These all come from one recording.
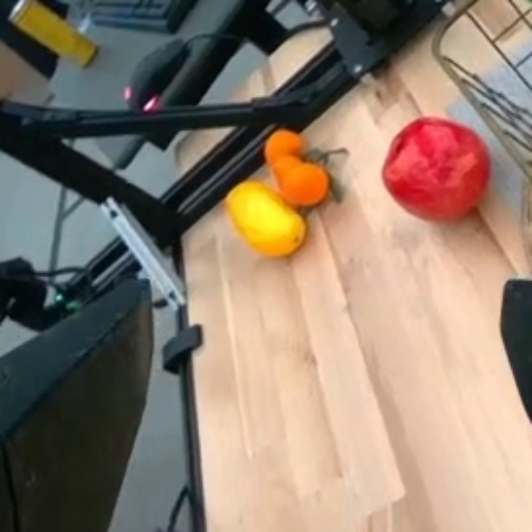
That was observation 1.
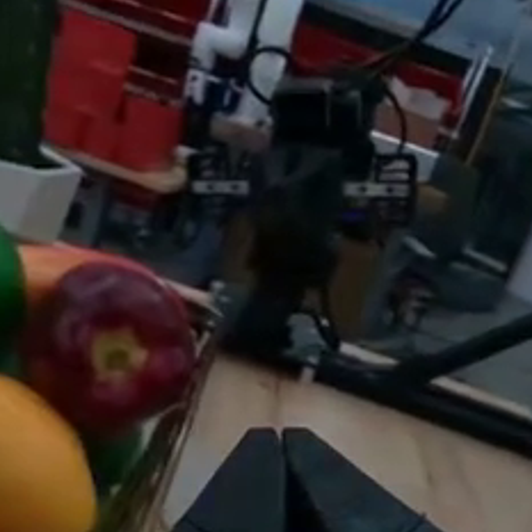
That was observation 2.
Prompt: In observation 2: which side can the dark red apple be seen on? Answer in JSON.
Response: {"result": "left"}

